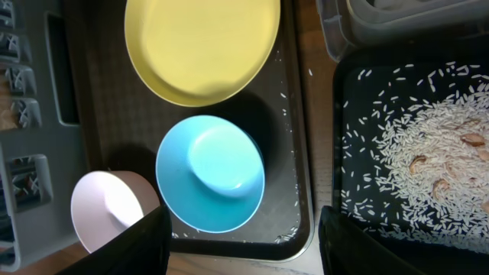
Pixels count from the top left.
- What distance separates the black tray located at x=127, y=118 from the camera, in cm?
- Looks like 32.8 cm.
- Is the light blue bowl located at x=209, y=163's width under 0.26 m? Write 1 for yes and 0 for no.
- 1
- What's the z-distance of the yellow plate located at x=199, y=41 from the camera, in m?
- That's 0.278 m.
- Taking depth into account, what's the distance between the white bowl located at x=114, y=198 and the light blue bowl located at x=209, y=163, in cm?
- Just about 15.8 cm.
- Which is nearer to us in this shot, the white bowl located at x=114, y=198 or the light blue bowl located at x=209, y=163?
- Looks like the light blue bowl.
